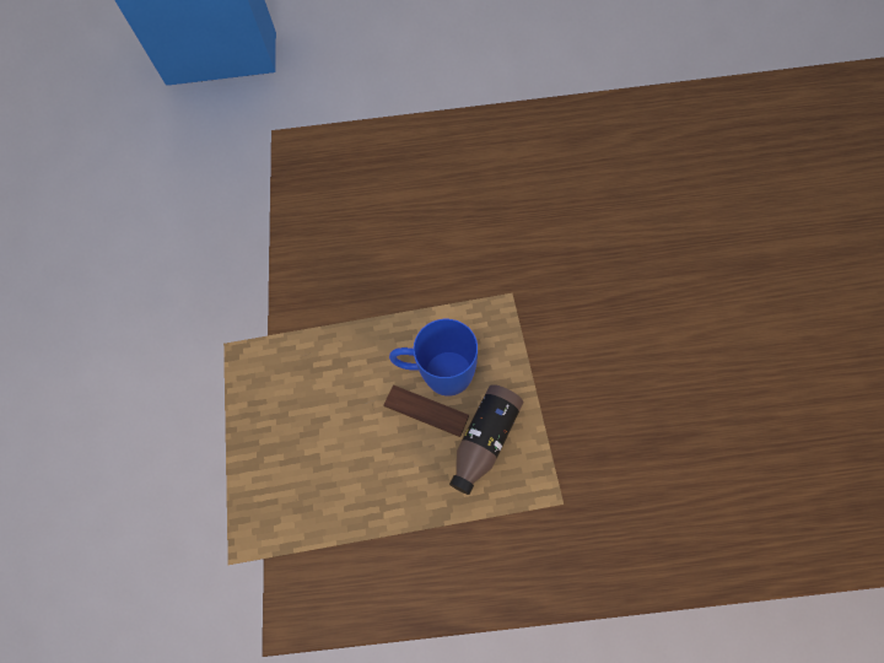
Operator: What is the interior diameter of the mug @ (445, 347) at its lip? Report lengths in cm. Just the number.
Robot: 8.2
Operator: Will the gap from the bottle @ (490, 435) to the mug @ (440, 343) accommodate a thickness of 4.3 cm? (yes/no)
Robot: no
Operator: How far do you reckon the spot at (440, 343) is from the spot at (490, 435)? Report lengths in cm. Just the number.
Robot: 15.8
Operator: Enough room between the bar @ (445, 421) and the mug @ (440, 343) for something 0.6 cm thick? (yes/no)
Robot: yes
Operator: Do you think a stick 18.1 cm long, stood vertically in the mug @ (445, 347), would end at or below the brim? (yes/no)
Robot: no
